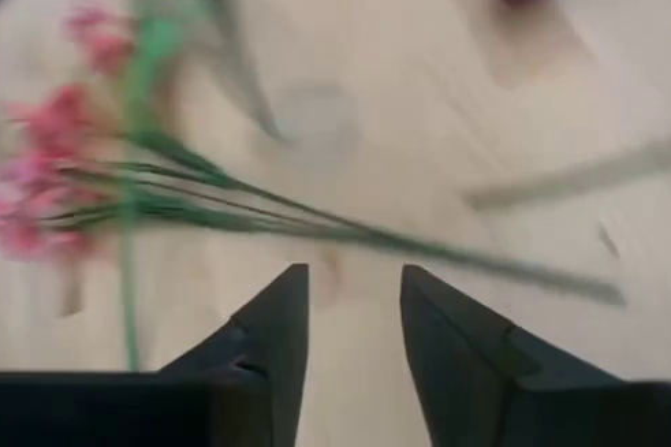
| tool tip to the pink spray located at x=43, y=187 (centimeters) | 27.5 |
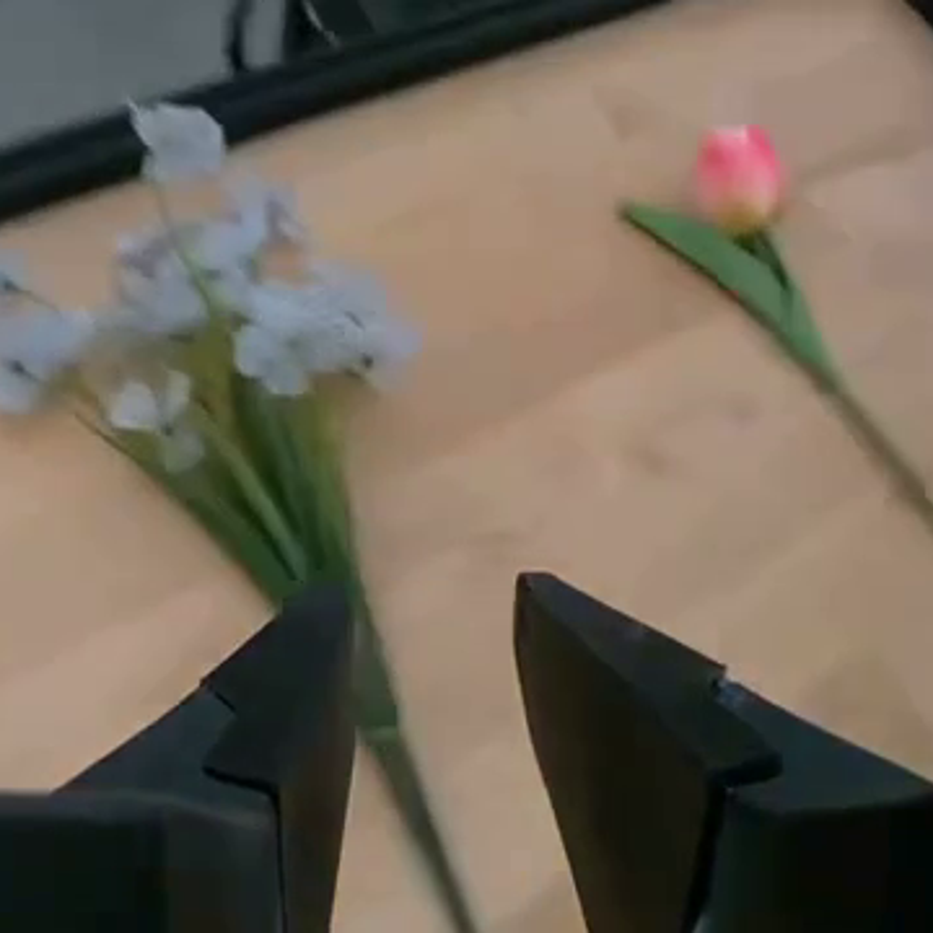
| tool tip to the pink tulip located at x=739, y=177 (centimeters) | 31.8 |
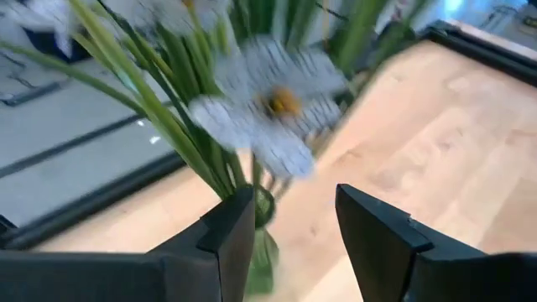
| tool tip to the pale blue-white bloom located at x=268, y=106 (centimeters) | 4.8 |
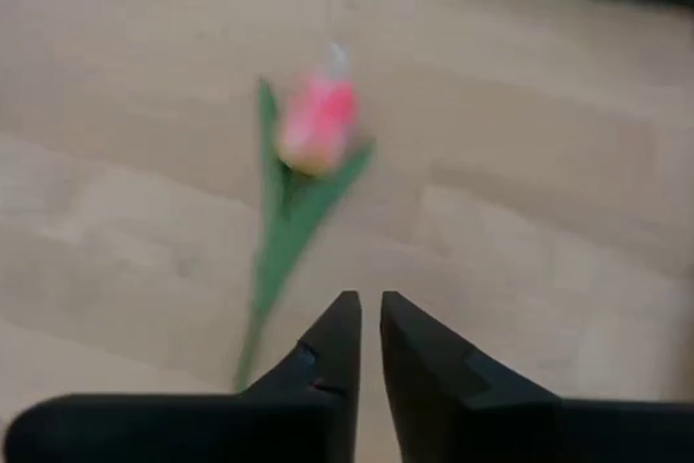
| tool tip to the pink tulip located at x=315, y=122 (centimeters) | 10.0 |
